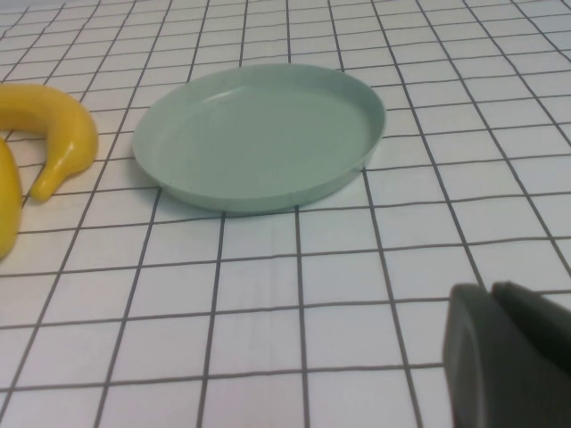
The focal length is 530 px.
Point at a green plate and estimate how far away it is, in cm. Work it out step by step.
Position in the image: (259, 138)
Endpoints: (134, 147), (383, 130)
Size in the image = sqrt((383 - 134)^2 + (147 - 130)^2) = 250 px
Real size ≈ 18.2 cm
Depth = focal length * real size / size in the image = 530 * 18.2 / 250 = 38.6 cm
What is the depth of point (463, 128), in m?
0.415
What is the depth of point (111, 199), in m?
0.372
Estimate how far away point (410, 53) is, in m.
0.530
